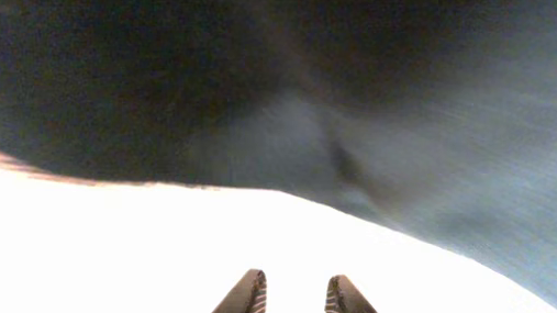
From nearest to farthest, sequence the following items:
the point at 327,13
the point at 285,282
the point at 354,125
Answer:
1. the point at 327,13
2. the point at 354,125
3. the point at 285,282

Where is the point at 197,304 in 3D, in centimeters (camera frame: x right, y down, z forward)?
(-2.9, 5.3, 12.9)

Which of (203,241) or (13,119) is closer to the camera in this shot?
(13,119)

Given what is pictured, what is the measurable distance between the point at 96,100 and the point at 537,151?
115 mm

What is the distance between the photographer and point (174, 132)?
0.099 metres

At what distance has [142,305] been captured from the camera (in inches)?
5.05

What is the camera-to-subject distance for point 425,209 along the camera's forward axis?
0.365ft

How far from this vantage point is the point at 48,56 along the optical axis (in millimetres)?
81

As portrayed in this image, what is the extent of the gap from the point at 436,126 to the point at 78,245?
0.352 ft

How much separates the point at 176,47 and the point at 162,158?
0.034 meters

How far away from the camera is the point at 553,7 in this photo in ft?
0.214

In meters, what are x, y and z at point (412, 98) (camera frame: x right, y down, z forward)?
(0.034, -0.015, 0.089)

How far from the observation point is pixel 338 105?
0.319ft

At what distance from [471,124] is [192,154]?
76mm

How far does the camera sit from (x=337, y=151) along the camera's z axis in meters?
0.106

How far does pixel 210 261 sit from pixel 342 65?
74 mm

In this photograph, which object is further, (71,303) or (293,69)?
(71,303)

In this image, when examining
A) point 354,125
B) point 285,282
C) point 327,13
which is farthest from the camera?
point 285,282

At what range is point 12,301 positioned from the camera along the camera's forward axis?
12.3cm

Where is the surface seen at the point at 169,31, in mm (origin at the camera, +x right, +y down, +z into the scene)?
(-24, -27, 79)

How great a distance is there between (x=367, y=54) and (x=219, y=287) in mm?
90

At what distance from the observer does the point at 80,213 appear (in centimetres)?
10.1

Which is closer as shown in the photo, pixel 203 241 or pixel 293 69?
pixel 293 69
